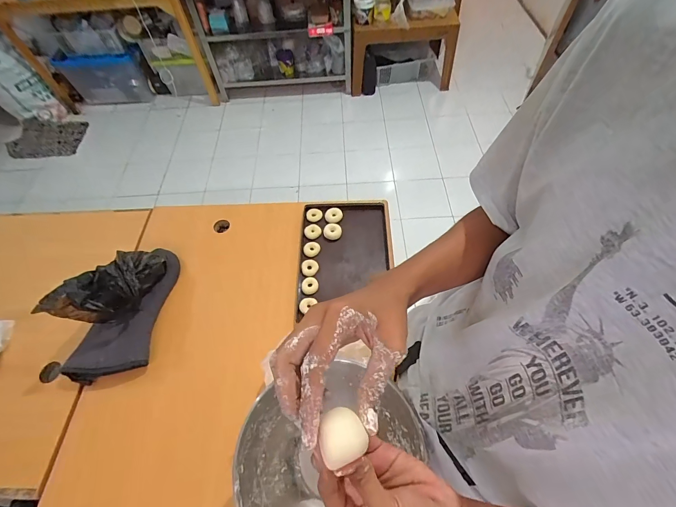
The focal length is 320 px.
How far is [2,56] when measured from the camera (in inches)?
72.98

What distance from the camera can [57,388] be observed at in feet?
2.429

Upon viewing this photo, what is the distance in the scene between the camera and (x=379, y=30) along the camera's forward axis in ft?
6.935

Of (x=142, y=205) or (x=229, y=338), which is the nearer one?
(x=229, y=338)

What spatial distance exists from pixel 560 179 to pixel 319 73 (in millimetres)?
2425

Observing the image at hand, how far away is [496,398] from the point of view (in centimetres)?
31.8

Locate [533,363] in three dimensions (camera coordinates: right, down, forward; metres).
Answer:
(0.167, 0.094, 0.276)

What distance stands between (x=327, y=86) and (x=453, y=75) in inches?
35.95

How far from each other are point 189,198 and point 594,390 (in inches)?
82.90

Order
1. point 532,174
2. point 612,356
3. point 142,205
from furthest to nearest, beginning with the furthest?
point 142,205, point 532,174, point 612,356

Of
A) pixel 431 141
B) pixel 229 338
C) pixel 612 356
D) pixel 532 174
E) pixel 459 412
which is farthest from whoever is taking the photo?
pixel 431 141

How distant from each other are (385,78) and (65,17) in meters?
1.969

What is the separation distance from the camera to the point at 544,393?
260mm

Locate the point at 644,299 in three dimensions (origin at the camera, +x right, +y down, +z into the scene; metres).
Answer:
(0.173, 0.026, 0.183)

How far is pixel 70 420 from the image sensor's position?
2.339 ft

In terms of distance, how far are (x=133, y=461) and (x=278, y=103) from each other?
222.5 cm

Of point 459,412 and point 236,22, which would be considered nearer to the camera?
point 459,412

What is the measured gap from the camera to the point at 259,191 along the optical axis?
193.1 centimetres

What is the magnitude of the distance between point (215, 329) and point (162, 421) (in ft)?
0.761

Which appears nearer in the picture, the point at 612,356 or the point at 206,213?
the point at 612,356

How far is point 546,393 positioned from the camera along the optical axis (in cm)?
25.8

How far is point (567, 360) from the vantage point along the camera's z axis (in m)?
0.244

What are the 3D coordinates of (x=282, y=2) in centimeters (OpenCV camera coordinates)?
(-36.5, -165.1, 213.2)
